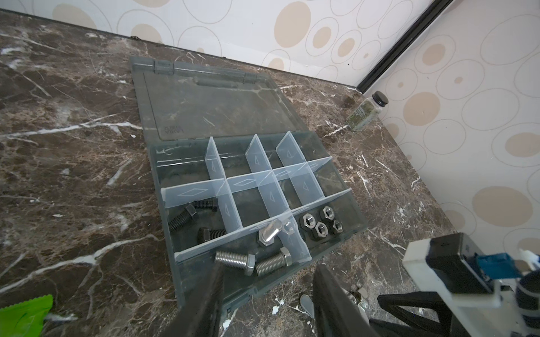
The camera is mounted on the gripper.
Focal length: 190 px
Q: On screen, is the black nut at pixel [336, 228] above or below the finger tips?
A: The black nut at pixel [336, 228] appears above the finger tips in the image.
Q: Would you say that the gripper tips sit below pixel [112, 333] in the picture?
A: No.
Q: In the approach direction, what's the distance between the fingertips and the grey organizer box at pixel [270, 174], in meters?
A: Still 0.185 m.
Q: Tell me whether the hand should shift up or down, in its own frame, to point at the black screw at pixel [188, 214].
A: To aim directly at the black screw at pixel [188, 214], the end effector must shift, in its own frame, down.
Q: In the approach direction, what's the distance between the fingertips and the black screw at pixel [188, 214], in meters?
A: Still 0.126 m.
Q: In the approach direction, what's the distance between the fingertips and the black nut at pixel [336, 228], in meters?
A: Still 0.192 m.
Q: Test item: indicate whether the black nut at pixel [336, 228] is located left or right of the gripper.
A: Hmm, right.
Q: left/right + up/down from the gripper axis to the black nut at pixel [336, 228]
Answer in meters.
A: To center the black nut at pixel [336, 228] on the tool axis, the gripper moves 0.125 m to the right and 0.153 m down.
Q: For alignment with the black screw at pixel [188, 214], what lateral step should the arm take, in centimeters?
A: 9.6 cm to the left to line up with the black screw at pixel [188, 214].
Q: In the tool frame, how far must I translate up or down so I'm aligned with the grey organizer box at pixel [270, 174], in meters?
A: In the gripper frame, the vertical correction needed to align with the grey organizer box at pixel [270, 174] is 0.046 m down.
